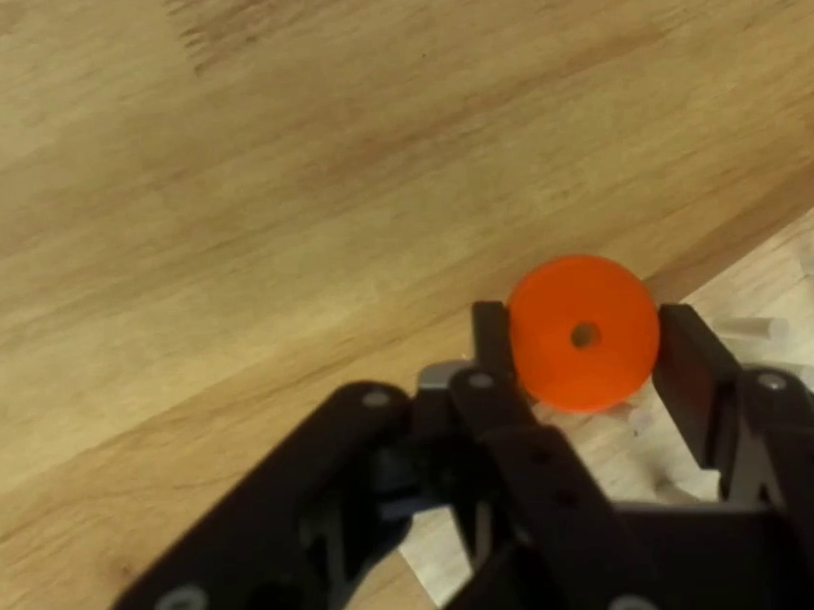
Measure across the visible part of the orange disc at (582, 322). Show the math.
Physical span ≈ 3.7 cm
Endpoints: (567, 413), (594, 256)
Span in the image = √((594 − 567)² + (413 − 256)²) = 159 px
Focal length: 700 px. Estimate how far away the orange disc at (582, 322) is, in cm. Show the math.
Depth = focal length × physical span ÷ span in the image = 700 × 3.7 ÷ 159 = 16.3 cm
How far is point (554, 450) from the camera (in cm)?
9.8
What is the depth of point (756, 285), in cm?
20.1
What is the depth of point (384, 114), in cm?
20.0
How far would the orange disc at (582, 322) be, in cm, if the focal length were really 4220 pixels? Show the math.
Depth = focal length × physical span ÷ span in the image = 4220 × 3.7 ÷ 159 = 98.2 cm
